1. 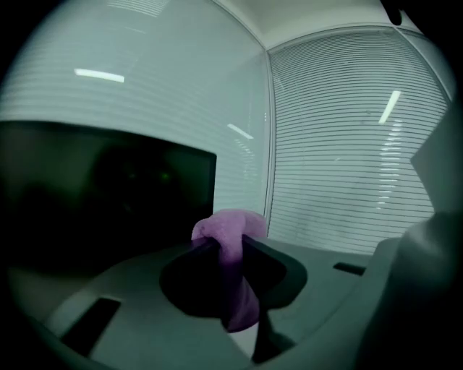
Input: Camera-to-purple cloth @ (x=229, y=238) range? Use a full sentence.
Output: The estimated depth of the purple cloth @ (x=229, y=238) from the camera is 8.4 centimeters.
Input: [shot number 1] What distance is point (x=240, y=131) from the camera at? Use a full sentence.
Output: Point (x=240, y=131) sits 41.1 centimeters from the camera.
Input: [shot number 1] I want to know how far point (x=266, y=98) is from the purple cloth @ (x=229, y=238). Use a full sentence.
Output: The real-world distance between point (x=266, y=98) and the purple cloth @ (x=229, y=238) is approximately 79.0 centimeters.
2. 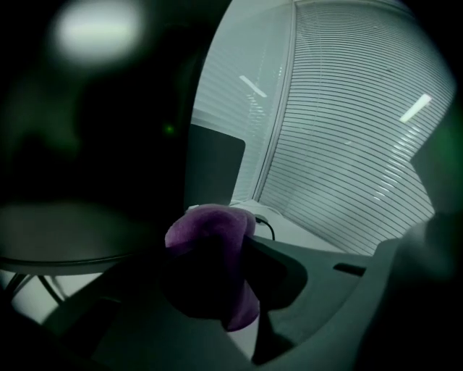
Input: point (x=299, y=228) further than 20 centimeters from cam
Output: yes
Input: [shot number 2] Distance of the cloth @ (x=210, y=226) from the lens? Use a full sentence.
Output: Along the camera's viewing axis, the cloth @ (x=210, y=226) is 9.1 centimeters out.
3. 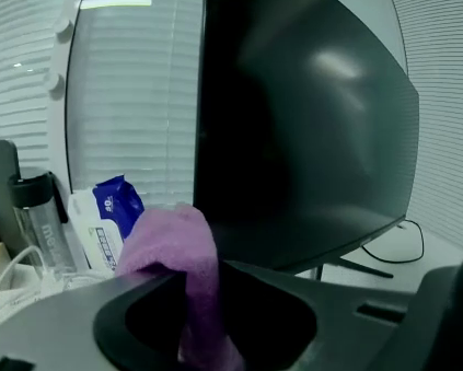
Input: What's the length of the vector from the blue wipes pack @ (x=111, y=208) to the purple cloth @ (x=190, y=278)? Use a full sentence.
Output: The actual distance between the blue wipes pack @ (x=111, y=208) and the purple cloth @ (x=190, y=278) is close to 15.9 centimeters.
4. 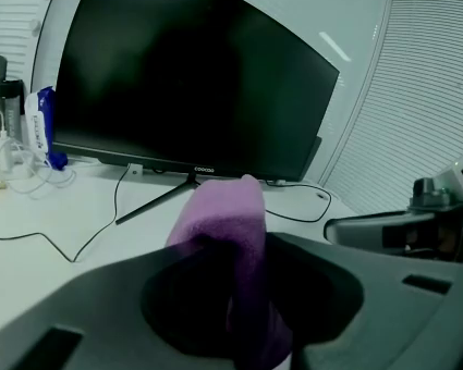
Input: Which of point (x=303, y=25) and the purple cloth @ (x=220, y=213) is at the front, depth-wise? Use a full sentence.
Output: In the depth comparison of point (x=303, y=25) and the purple cloth @ (x=220, y=213), the closer one is the purple cloth @ (x=220, y=213).
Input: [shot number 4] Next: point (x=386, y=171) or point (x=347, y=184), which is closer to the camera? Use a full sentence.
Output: In the depth comparison of point (x=386, y=171) and point (x=347, y=184), the closer one is point (x=386, y=171).
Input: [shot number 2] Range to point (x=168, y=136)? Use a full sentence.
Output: Measured from the camera, point (x=168, y=136) is 7.1 centimeters away.
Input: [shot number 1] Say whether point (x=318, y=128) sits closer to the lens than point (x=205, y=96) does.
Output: no
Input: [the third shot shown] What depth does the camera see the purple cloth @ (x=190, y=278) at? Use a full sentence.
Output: From where the picture was taken, the purple cloth @ (x=190, y=278) is about 8.1 centimeters away.
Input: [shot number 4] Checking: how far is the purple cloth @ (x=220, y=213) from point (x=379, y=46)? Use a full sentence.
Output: The distance separating the purple cloth @ (x=220, y=213) and point (x=379, y=46) is roughly 120.1 centimeters.
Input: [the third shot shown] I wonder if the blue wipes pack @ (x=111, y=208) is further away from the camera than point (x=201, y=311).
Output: yes
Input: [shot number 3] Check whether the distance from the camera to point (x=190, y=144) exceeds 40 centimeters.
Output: no
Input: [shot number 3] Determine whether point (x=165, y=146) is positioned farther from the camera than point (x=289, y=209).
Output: yes
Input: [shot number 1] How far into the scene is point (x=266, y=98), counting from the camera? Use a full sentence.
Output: Point (x=266, y=98) sits 56.7 centimeters from the camera.
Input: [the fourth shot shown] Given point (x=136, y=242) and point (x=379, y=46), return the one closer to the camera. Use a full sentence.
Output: Looking at point (x=136, y=242) and point (x=379, y=46), what sits nearer the lens is point (x=136, y=242).
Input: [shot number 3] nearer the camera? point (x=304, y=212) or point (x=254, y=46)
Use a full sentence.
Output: Comparing point (x=304, y=212) and point (x=254, y=46), the smaller distance from the camera belongs to point (x=254, y=46).
